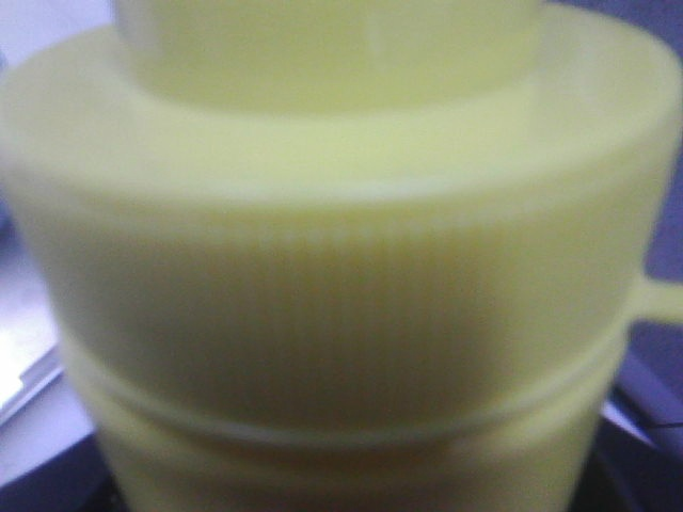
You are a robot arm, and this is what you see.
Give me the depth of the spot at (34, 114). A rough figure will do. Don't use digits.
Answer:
two hundred forty-seven millimetres
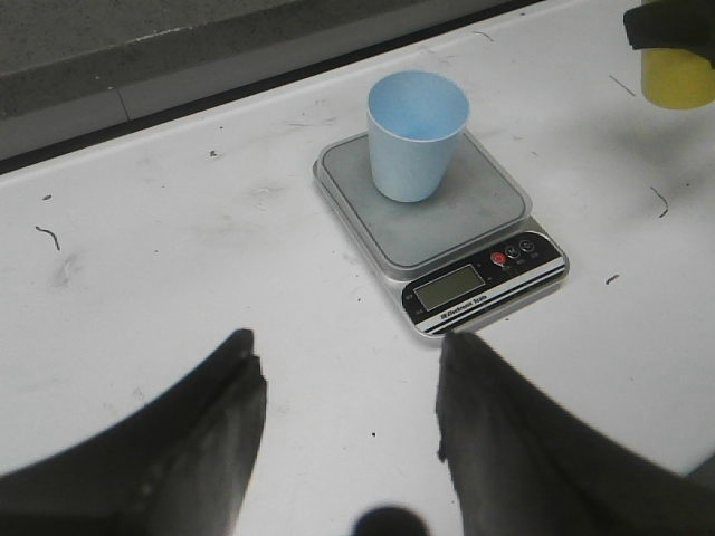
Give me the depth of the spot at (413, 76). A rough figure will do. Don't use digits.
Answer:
four hundred fifteen millimetres
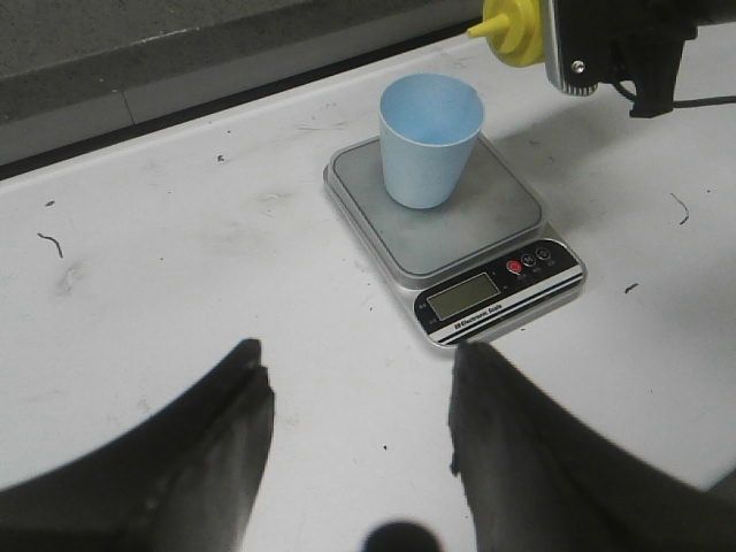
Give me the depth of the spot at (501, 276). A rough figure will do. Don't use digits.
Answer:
four hundred thirty-two millimetres
